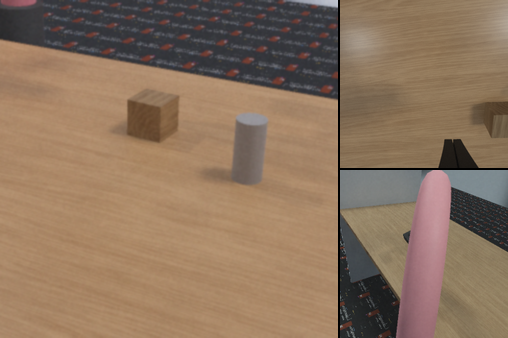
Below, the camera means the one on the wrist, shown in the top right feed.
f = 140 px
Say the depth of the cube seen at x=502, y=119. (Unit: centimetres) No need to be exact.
Close to 21 centimetres.
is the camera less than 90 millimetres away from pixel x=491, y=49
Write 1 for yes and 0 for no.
0
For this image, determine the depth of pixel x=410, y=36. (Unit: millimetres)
It's 223 millimetres away.
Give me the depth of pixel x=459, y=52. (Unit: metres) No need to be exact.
Depth: 0.22 metres.
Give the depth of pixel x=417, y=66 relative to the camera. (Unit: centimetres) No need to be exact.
About 24 centimetres.
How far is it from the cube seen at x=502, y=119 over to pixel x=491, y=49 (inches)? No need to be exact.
Around 4 inches, point to point.
